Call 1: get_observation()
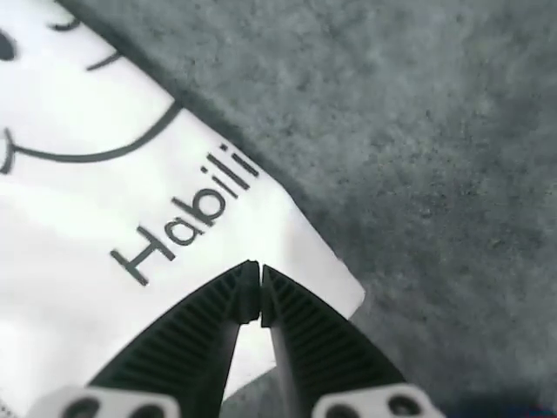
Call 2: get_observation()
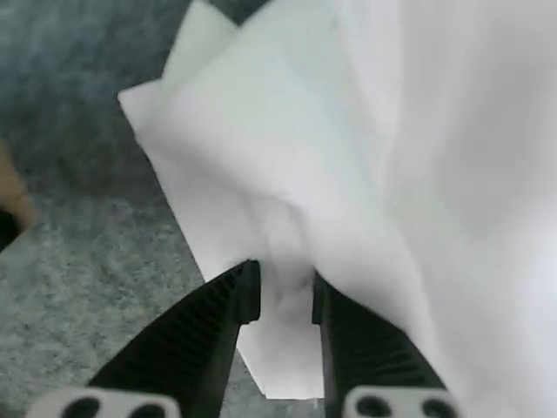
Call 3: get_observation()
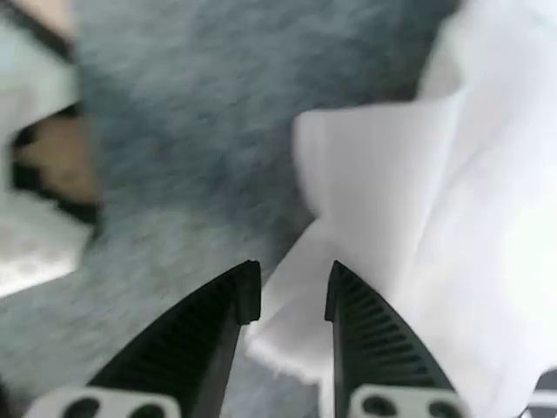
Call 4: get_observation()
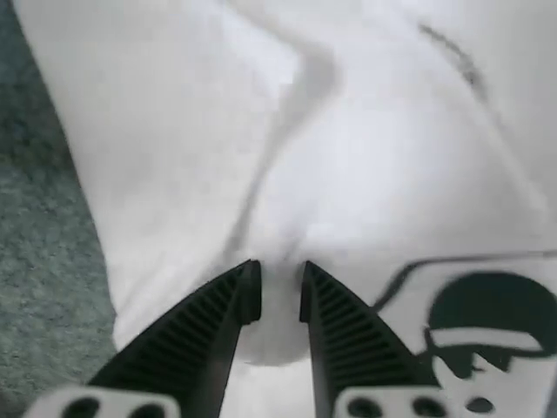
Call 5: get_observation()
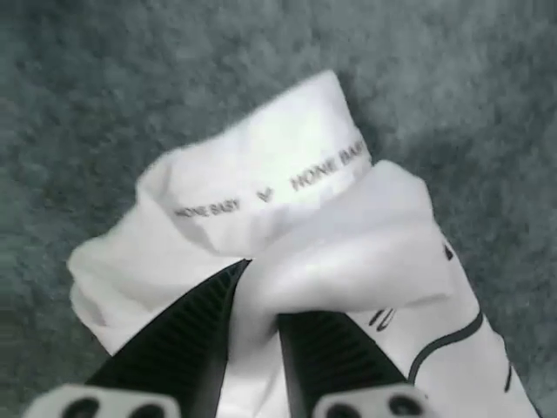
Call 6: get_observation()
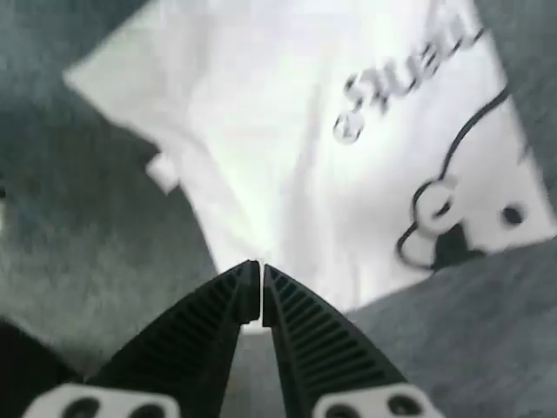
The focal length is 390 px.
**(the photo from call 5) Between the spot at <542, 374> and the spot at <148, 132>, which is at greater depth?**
The spot at <542, 374> sits farther back.

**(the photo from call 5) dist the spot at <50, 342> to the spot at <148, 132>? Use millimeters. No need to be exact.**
About 105 mm, straight-line.

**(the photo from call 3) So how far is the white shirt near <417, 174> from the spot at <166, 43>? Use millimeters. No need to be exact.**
Roughly 86 mm.

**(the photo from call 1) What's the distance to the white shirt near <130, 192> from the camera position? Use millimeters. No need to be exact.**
145 mm or so.

